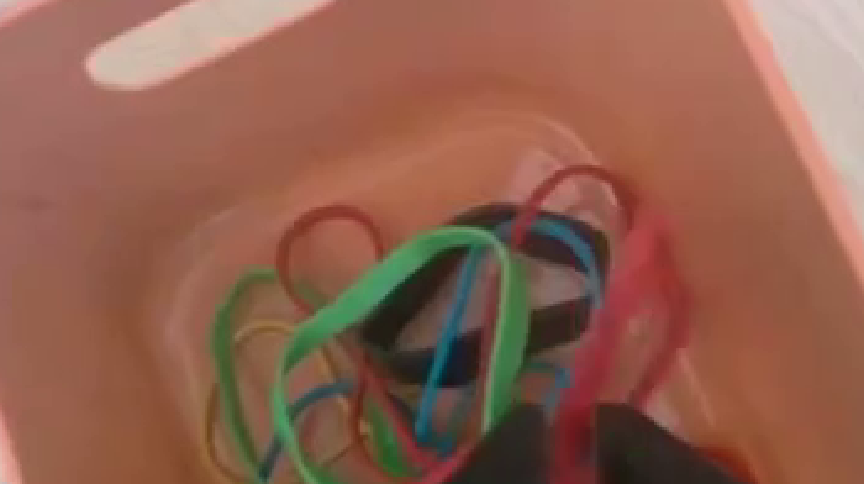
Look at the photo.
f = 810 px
<question>If the hand keeps moving straight where it points, how far until the fingertips are level with the orange bin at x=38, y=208? A rough figure will do. Reply in plain English.</question>
<answer>About 5 cm.</answer>
<question>Which direction, left or right, aligns the end effector with the orange bin? Reply in plain English.</question>
<answer>That's left.</answer>
